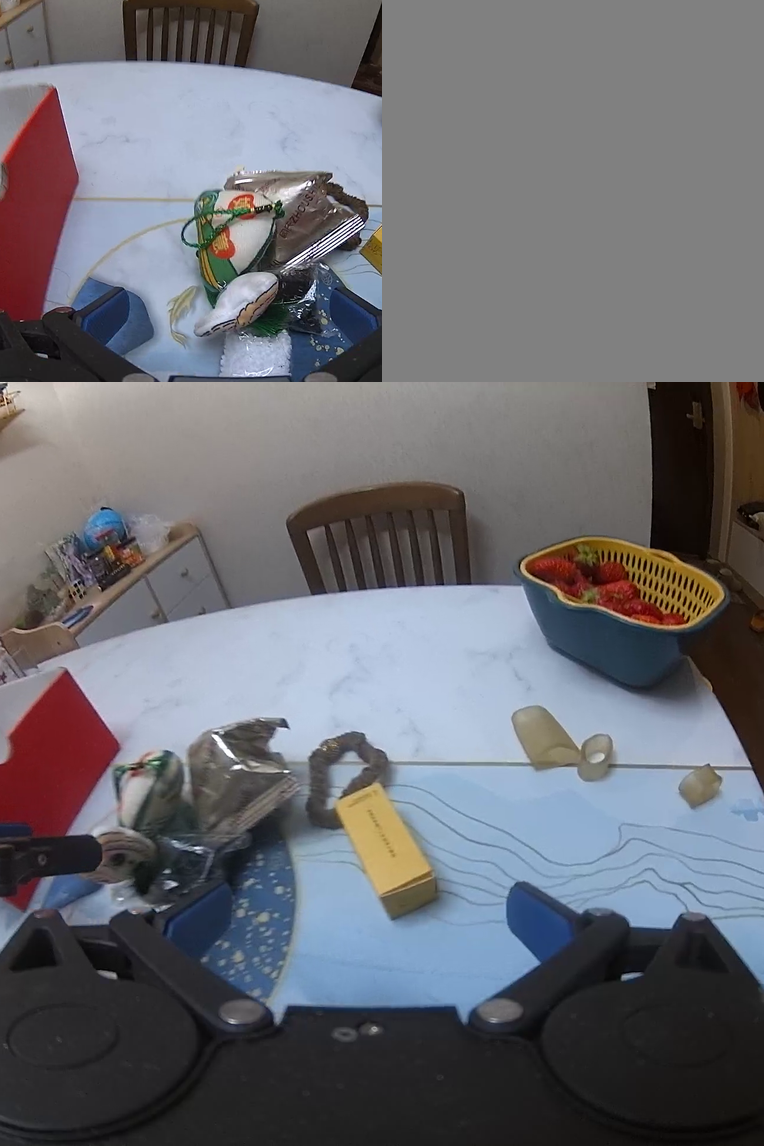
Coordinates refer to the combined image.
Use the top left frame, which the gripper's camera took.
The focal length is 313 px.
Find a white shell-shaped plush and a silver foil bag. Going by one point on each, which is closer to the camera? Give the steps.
White shell-shaped plush: at (237, 306), depth ≈ 16.8 cm
Silver foil bag: at (299, 212), depth ≈ 23.1 cm
Comparison: 16.8 < 23.1
Closer to the camera: white shell-shaped plush
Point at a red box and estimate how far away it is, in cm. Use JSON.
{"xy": [13, 225], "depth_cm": 16.5}
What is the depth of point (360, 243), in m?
0.29
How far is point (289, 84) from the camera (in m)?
0.48
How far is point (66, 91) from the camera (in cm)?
39.4
